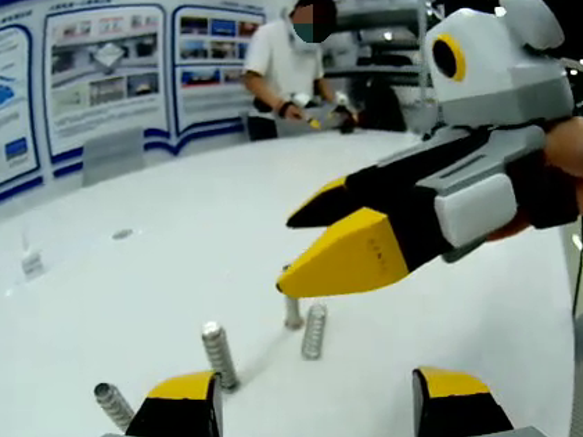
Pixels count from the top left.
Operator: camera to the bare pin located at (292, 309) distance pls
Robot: roughly 23.1 centimeters
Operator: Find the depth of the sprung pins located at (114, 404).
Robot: roughly 11.3 centimeters
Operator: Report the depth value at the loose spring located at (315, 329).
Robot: roughly 22.5 centimeters
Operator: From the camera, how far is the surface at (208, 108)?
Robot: roughly 228.4 centimeters
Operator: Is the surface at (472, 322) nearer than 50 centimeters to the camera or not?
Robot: yes
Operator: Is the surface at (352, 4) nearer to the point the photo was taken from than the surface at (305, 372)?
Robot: no
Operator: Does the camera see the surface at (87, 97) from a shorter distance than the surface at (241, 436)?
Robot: no
